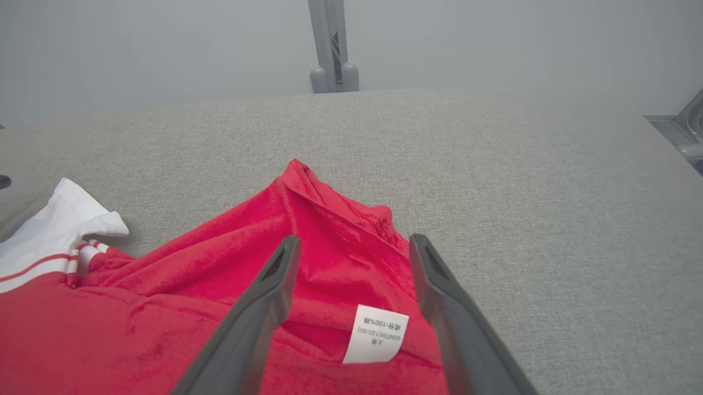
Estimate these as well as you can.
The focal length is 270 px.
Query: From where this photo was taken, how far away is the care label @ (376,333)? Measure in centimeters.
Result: 13.5
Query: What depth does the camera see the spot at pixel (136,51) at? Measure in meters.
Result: 0.586
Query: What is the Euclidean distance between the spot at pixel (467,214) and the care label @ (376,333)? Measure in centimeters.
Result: 12.8
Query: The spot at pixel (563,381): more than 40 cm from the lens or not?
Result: No.
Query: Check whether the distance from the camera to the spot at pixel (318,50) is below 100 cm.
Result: Yes.
